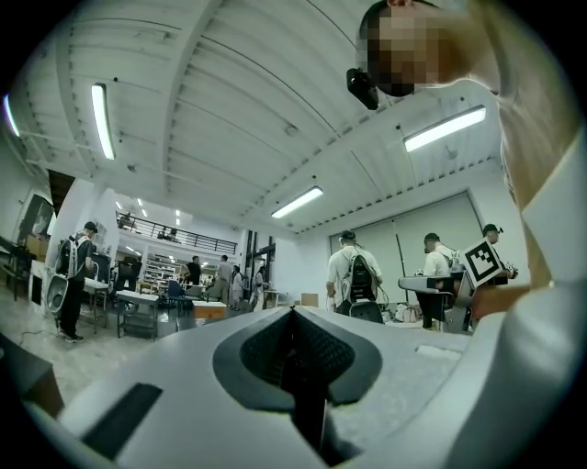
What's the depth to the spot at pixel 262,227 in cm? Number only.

381

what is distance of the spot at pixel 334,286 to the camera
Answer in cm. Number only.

147

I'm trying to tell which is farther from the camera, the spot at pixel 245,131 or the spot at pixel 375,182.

spot at pixel 375,182

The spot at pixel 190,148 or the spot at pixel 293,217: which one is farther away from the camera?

spot at pixel 293,217

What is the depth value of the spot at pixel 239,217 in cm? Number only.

341

